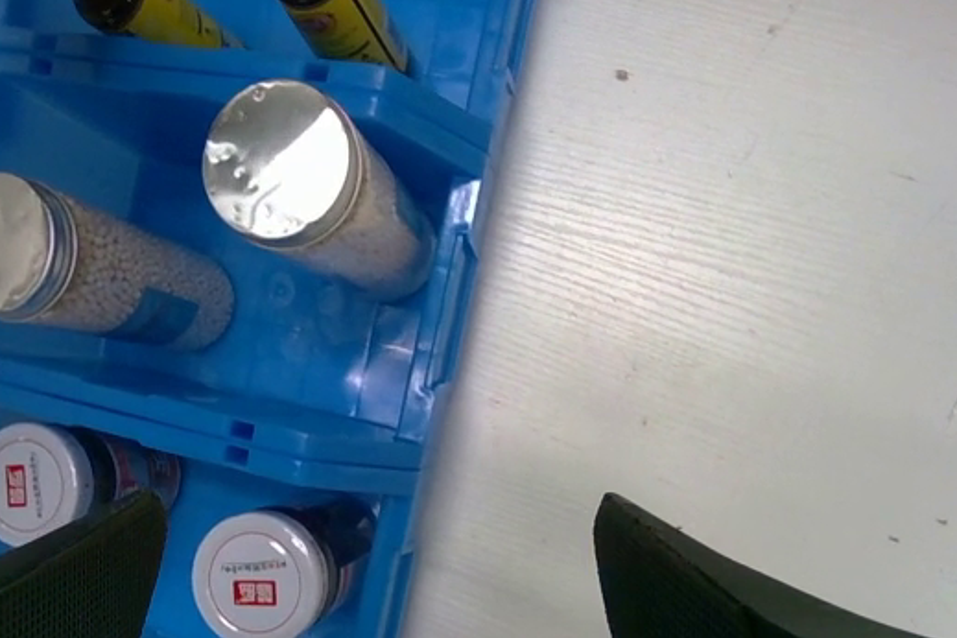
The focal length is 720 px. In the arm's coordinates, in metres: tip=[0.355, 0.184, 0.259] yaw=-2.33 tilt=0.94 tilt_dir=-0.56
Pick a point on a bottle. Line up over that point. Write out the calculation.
Bottle: pixel (340, 15)
Spot straight below the gripper: (516, 472)
Error right in the image: about -0.066 m
Error up in the image: about 0.200 m
Image right, in the arm's axes = (cos(yaw), sin(yaw)) = (cos(-2.33), sin(-2.33)) = (-0.688, -0.725)
Image up, in the arm's axes = (-sin(yaw), cos(yaw)) = (0.725, -0.688)
Move = error right * image right + error up * image up = -0.066 * (-0.688, -0.725) + 0.200 * (0.725, -0.688) = (0.190, -0.090) m
Target = tip + move = (0.355, 0.184) + (0.190, -0.090) = (0.545, 0.094) m
Distance to move = sqrt(0.190^2 + (-0.090)^2) = 0.210 m
Lined up to begin with (within 0.02 m)? 0.210 >= 0.02, so no
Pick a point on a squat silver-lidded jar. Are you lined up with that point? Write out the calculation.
Squat silver-lidded jar: pixel (294, 177)
Spot straight below the gripper: (516, 472)
Error right in the image: about -0.060 m
Error up in the image: about 0.107 m
Image right, in the arm's axes = (cos(yaw), sin(yaw)) = (cos(-2.33), sin(-2.33)) = (-0.688, -0.725)
Image up, in the arm's axes = (-sin(yaw), cos(yaw)) = (0.725, -0.688)
Move = error right * image right + error up * image up = -0.060 * (-0.688, -0.725) + 0.107 * (0.725, -0.688) = (0.119, -0.030) m
Target = tip + move = (0.355, 0.184) + (0.119, -0.030) = (0.474, 0.154) m
Distance to move = sqrt(0.119^2 + (-0.030)^2) = 0.123 m
Lined up (within 0.02 m)? 0.123 >= 0.02, so no
